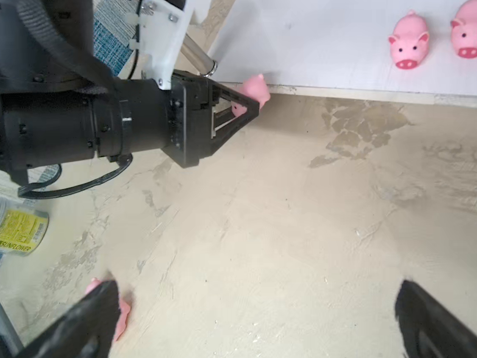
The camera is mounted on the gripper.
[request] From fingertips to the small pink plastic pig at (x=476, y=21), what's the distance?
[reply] Around 26.3 cm to the small pink plastic pig at (x=476, y=21).
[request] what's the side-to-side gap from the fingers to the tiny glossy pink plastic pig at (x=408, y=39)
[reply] Maybe 13.6 cm right.
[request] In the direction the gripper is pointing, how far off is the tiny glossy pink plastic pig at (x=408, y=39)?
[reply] The tiny glossy pink plastic pig at (x=408, y=39): 19.9 cm.
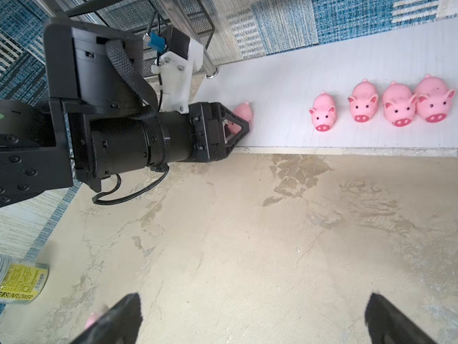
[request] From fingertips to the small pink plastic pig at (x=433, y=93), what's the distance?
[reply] Around 27.6 cm to the small pink plastic pig at (x=433, y=93).
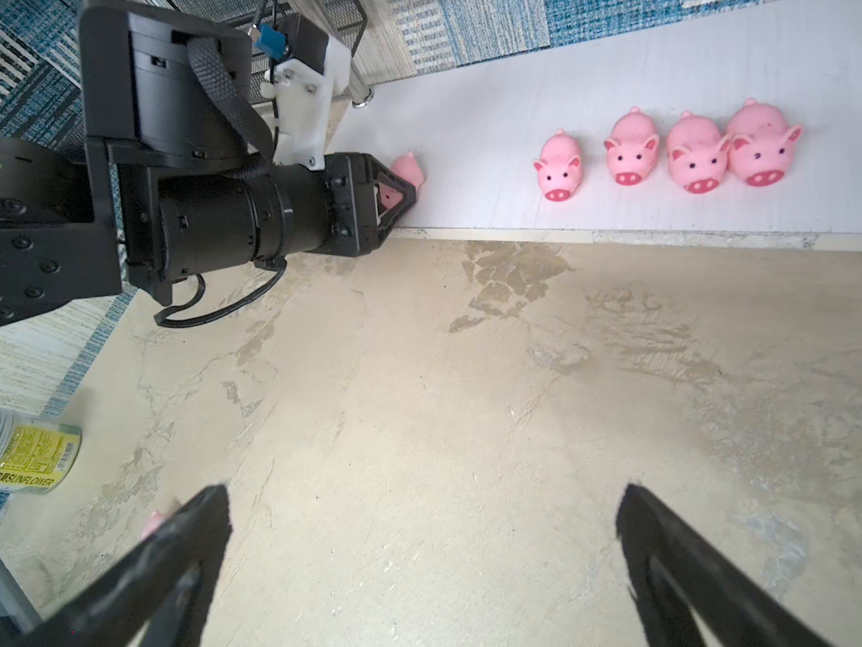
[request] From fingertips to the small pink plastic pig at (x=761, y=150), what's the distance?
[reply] Around 26.9 cm to the small pink plastic pig at (x=761, y=150).
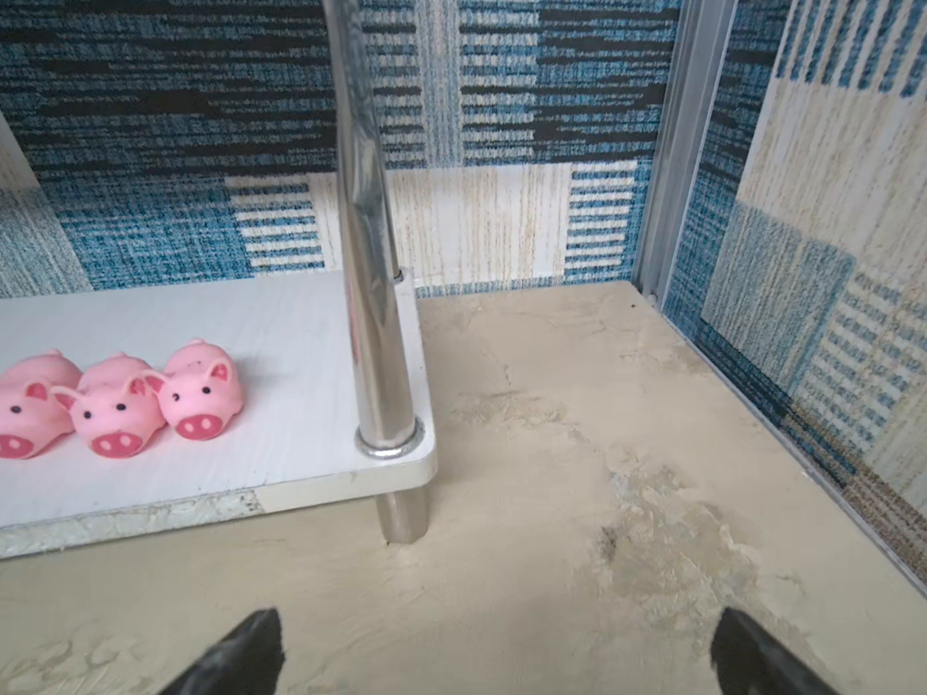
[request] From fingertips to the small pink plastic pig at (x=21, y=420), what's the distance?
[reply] Around 22.1 cm to the small pink plastic pig at (x=21, y=420).
